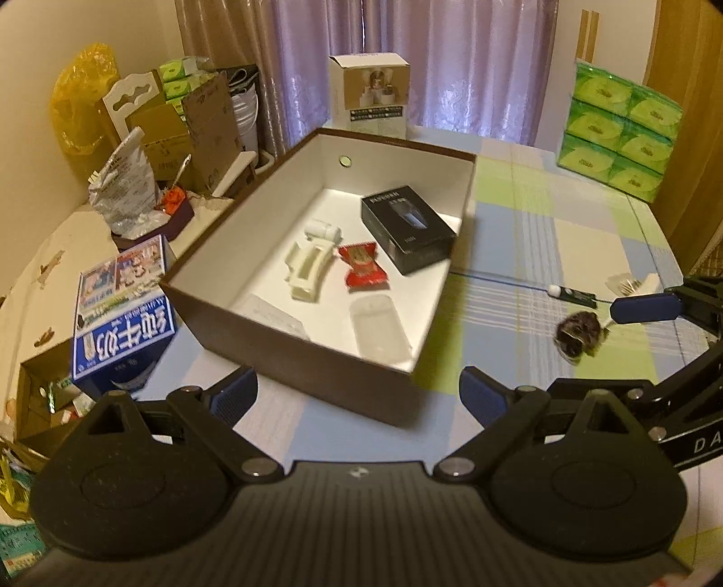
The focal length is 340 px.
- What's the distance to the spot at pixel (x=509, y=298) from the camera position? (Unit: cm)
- The depth is 38.7 centimetres.
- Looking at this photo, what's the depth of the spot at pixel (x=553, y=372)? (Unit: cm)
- It's 32.0 centimetres away.
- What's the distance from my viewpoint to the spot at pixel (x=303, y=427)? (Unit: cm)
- It's roughly 29.7 centimetres from the lens.
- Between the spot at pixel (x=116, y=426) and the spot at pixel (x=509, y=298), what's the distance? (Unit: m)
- Close to 0.404 metres.
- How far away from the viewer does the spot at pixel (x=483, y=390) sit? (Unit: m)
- 0.106 metres or so.
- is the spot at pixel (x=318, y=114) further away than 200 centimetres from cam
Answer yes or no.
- No
